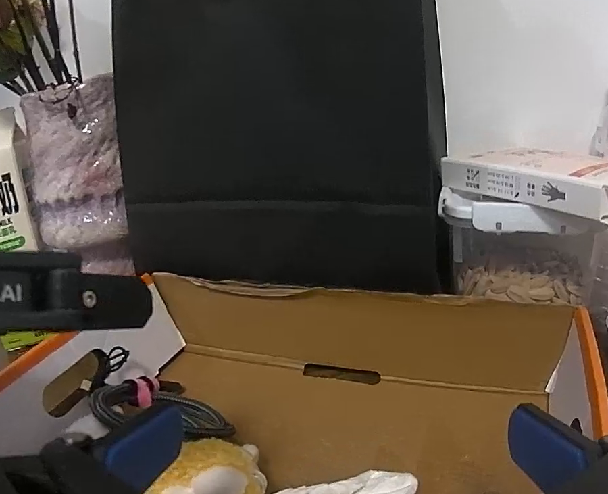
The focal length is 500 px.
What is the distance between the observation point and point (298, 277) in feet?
1.185

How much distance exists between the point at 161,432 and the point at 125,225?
33.1 cm

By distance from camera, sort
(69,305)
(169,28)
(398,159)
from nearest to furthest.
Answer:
(69,305), (398,159), (169,28)

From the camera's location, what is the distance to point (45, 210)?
0.416 metres

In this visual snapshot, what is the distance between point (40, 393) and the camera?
281mm

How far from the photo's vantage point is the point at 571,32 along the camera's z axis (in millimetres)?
336

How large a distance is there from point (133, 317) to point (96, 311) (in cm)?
2.3

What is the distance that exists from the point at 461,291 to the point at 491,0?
0.775 ft

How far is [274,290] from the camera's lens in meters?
0.354

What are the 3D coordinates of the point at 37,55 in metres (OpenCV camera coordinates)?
(-0.250, -0.182, 0.397)

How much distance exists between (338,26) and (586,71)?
0.211 metres

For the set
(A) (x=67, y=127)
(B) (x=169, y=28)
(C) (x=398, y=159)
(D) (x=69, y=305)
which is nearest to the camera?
(D) (x=69, y=305)

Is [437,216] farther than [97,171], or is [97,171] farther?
[97,171]

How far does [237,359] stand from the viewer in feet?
1.272

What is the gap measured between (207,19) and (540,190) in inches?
9.92

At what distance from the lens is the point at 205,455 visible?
0.693 ft

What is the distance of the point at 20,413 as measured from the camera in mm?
264

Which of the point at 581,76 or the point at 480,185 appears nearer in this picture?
the point at 480,185

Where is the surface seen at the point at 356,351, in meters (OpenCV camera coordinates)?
(0.036, 0.072, 0.344)

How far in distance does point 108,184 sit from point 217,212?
0.374 ft

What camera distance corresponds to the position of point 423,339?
1.047ft

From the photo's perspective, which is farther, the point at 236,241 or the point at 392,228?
the point at 236,241

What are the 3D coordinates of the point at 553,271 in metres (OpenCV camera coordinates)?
(0.168, 0.014, 0.310)
